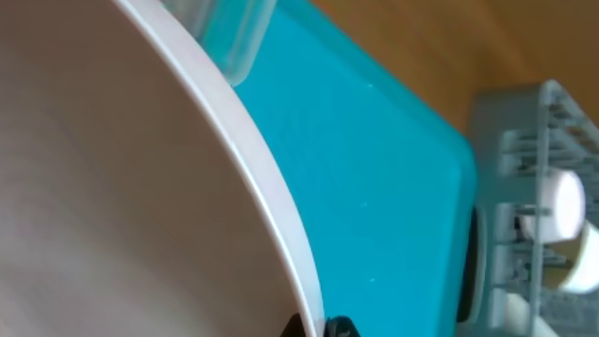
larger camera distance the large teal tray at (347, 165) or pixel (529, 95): pixel (529, 95)
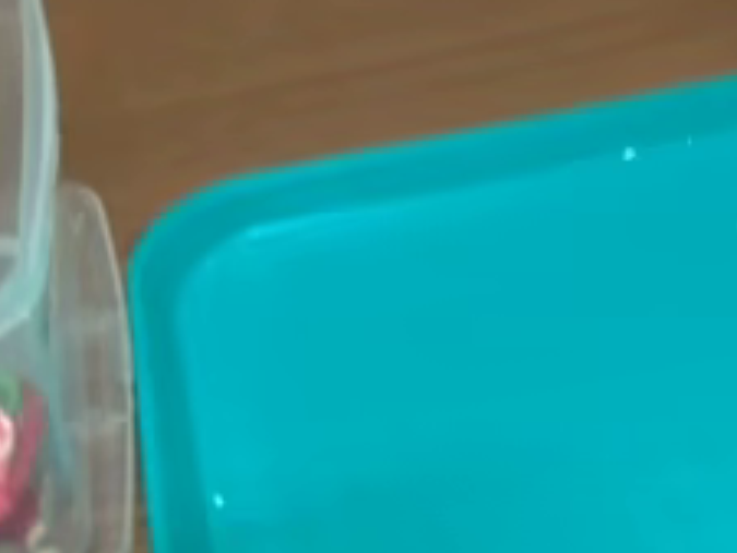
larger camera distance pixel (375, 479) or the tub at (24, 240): pixel (375, 479)
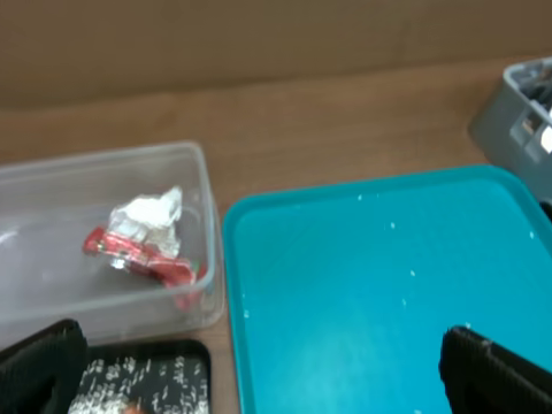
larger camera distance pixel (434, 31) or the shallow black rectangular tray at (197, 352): pixel (434, 31)
